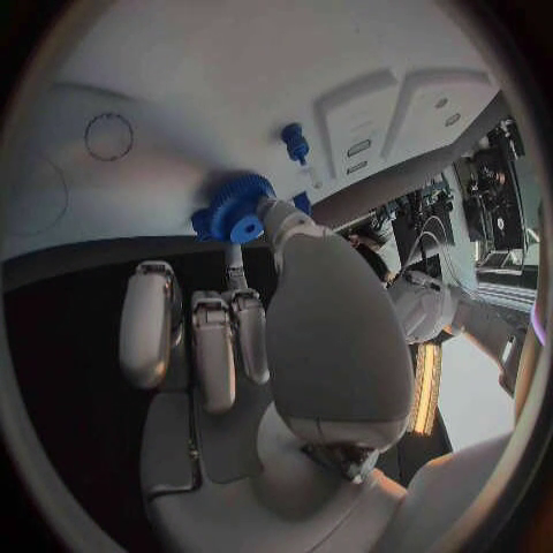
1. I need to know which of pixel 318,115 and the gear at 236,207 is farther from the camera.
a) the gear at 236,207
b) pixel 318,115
a)
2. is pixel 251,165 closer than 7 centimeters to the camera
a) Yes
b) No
b)
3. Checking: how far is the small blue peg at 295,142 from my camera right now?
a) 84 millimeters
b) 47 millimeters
a)
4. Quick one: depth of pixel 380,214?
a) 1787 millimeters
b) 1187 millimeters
b)
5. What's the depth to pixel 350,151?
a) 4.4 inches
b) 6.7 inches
a)
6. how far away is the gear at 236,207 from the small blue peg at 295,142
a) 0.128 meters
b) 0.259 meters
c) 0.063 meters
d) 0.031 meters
c)
